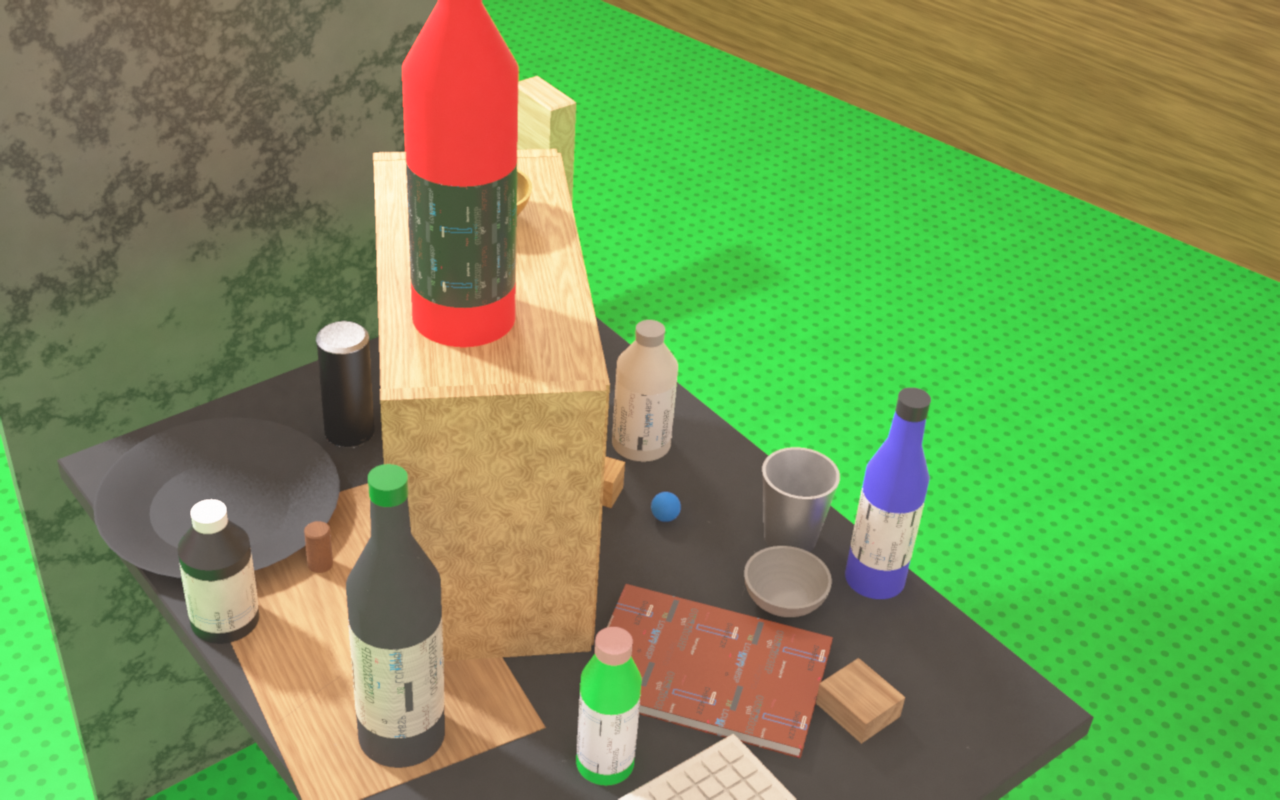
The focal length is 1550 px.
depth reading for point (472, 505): 132 cm
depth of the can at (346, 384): 160 cm
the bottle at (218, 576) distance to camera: 138 cm
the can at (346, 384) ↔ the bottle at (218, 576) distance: 29 cm
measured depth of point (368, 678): 127 cm
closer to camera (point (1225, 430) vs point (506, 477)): point (506, 477)
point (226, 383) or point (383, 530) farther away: point (226, 383)
